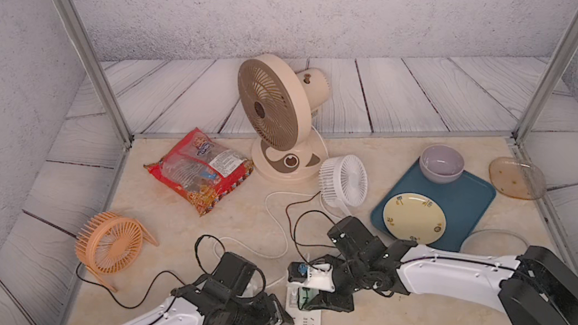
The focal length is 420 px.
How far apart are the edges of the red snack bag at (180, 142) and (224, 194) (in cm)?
22.0
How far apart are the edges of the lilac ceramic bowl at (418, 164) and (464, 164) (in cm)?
12.1
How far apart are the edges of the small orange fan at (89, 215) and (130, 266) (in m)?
0.15
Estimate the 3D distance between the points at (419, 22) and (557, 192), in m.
0.58
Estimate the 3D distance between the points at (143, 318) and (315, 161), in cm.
68.1
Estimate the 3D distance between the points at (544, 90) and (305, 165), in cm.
67.5
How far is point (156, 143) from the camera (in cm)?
123.0
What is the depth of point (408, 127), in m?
1.26
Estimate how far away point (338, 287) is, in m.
0.77
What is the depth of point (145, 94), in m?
1.16
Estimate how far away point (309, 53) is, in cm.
106.9
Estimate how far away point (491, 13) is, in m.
0.98
